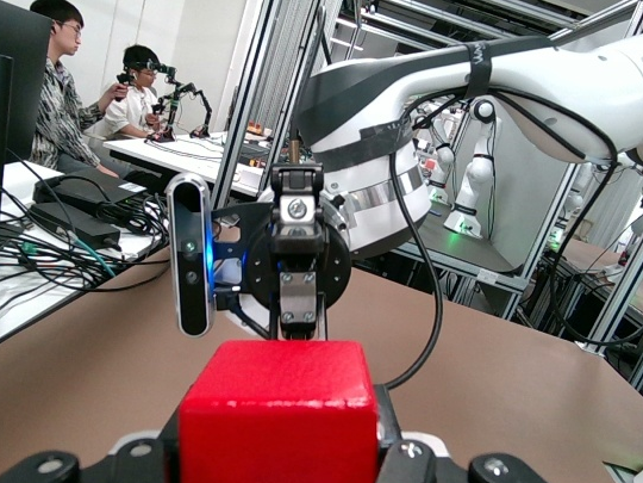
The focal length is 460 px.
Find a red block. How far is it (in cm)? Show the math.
Pixel: (278, 416)
Edge pixels: (179, 428), (376, 428)
Span in the image = 376 - 179 = 197 px
True span ≈ 4.9 cm
Distance = focal length * true span / span in the image = 460 * 4.9 / 197 = 11.4 cm
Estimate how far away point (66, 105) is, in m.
2.347
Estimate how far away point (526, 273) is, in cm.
209.9
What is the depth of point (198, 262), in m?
0.348
